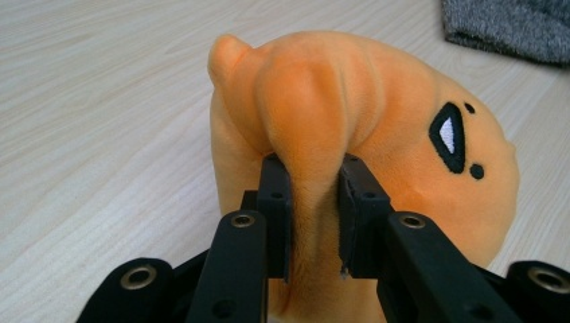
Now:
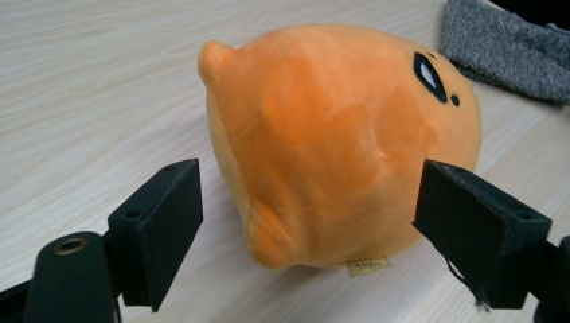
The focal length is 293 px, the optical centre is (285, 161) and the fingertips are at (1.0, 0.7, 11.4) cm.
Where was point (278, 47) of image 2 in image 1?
[302, 50]
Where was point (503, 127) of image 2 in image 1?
[516, 96]
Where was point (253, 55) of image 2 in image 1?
[273, 56]
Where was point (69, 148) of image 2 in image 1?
[75, 173]
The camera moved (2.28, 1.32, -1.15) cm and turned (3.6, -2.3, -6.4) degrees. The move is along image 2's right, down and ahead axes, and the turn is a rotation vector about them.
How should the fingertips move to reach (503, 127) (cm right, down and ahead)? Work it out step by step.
Match in image 1: (516, 96)
Lens distortion: small
With the camera's turn undone = (516, 96) rotated by (-3.6, 2.3, 6.4) degrees = (538, 140)
Parallax in x = 538 - 503 = 35 px
Pixels from centre = 538 - 285 = 253 px
Depth = (focal length × move right - pixels from centre × move ahead) / parallax = (293 × 2.28 - 253 × (-1.15)) / 35 = (668.04 - (-290.95)) / 35 = 958.99 / 35 = 27.4 cm
Right of the camera ≈ 20.7 cm
Down from the camera ≈ -3.3 cm
From the fingertips = (right, down, depth) - fingertips = (20.7, -3.3, 27.4) - (1.0, 0.7, 11.4) = (19.7, -4.0, 16.0) cm
Between the fingers? no
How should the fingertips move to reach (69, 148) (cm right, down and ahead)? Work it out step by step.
Match in image 1: (75, 173)
Lens distortion: small
With the camera's turn undone = (75, 173) rotated by (-3.6, 2.3, 6.4) degrees = (91, 169)
Parallax in x = 91 - 69 = 22 px
Pixels from centre = 91 - 285 = -194 px
Depth = (focal length × move right - pixels from centre × move ahead) / parallax = (293 × 2.28 - (-194) × (-1.15)) / 22 = (668.04 - 223.1) / 22 = 444.94 / 22 = 20.2 cm
Right of the camera ≈ -15.1 cm
Down from the camera ≈ -0.9 cm
From the fingertips = (right, down, depth) - fingertips = (-15.1, -0.9, 20.2) - (1.0, 0.7, 11.4) = (-16.1, -1.6, 8.8) cm
Between the fingers? no
